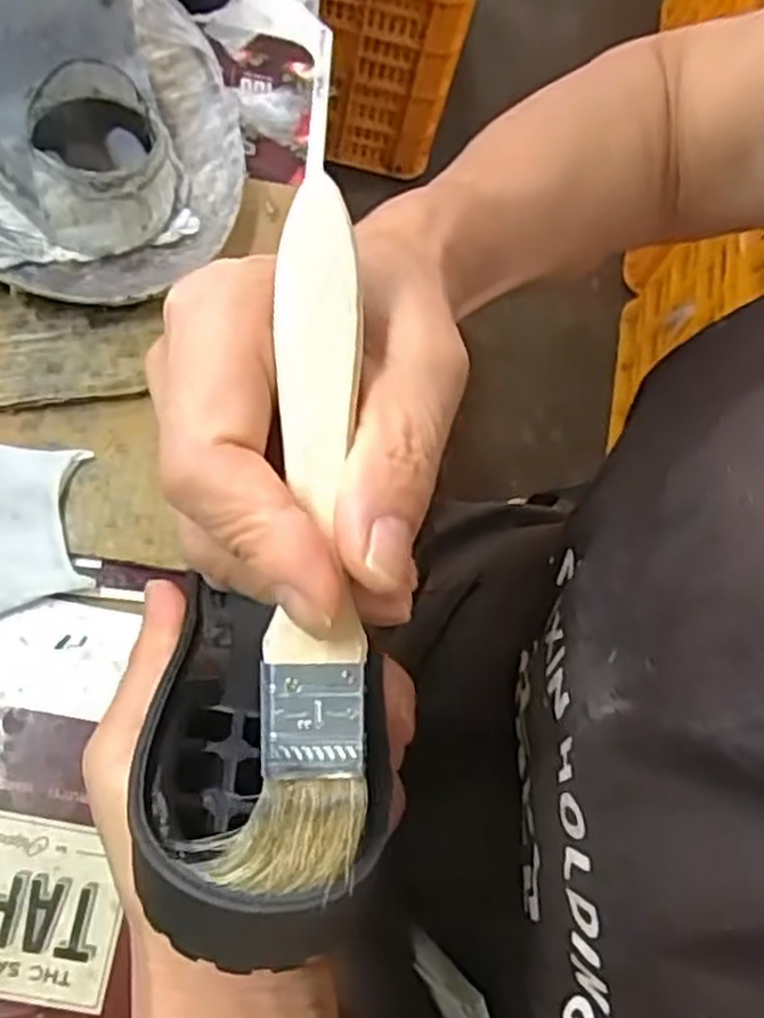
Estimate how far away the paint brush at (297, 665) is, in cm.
17.2
